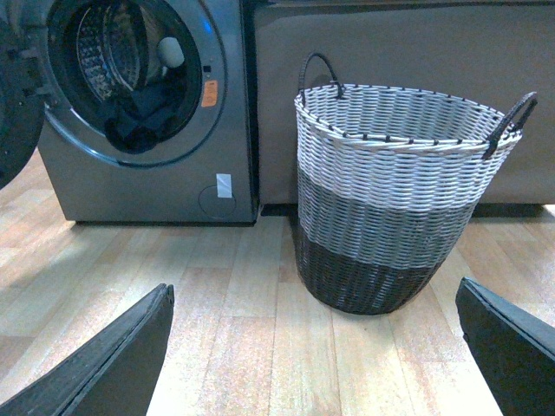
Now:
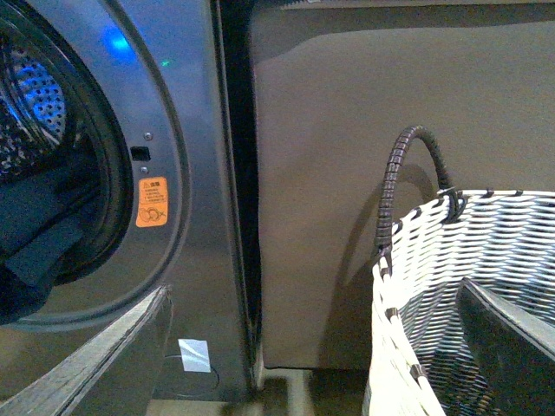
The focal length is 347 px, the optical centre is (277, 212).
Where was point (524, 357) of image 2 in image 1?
on the gripper
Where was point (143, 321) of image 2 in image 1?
on the gripper
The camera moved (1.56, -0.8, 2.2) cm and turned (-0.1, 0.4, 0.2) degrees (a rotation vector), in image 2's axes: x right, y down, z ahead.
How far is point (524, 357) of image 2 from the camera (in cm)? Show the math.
Match in image 1: it moves with the camera, so can't triangulate
Depth by eye ~ 7.5 cm
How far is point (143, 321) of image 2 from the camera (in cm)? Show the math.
Match in image 1: it moves with the camera, so can't triangulate
Depth by eye ~ 8.4 cm
